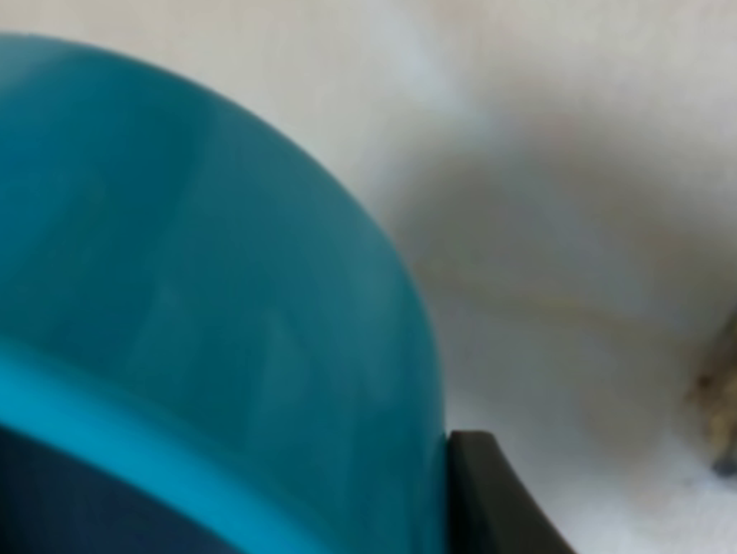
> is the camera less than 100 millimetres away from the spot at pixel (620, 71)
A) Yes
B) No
B
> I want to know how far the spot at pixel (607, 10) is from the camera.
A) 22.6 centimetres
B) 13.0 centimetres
A
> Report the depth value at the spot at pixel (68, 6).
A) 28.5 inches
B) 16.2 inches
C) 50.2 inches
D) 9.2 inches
D
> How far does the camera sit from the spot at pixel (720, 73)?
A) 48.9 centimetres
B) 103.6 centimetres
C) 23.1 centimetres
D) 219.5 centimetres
C
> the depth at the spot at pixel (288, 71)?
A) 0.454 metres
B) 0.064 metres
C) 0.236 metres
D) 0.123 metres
C
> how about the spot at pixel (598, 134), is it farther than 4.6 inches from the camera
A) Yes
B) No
A
